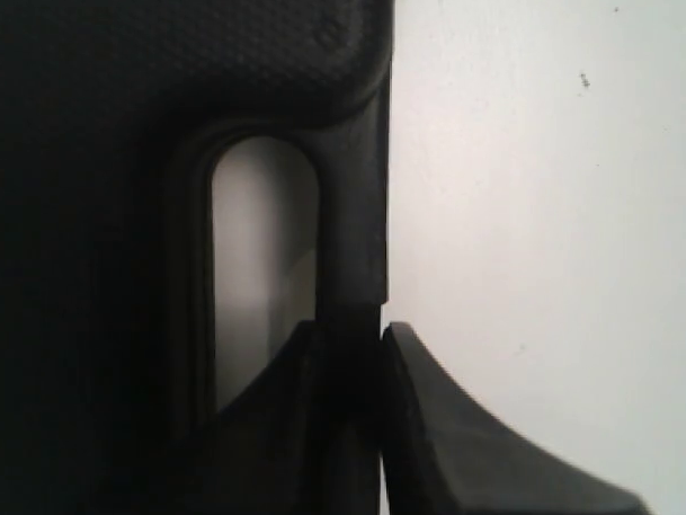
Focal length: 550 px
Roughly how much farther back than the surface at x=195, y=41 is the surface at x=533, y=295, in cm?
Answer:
5.8
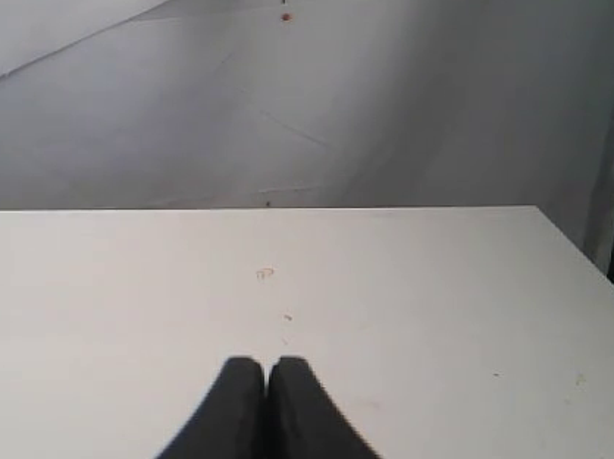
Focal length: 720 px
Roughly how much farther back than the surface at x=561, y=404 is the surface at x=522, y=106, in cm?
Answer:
54.9
